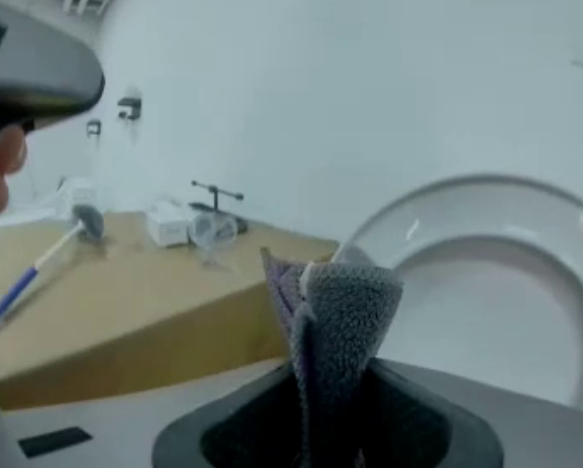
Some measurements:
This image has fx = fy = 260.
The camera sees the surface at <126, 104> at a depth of 1264 mm.
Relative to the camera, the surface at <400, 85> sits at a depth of 412 mm.
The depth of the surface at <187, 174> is 924 mm.
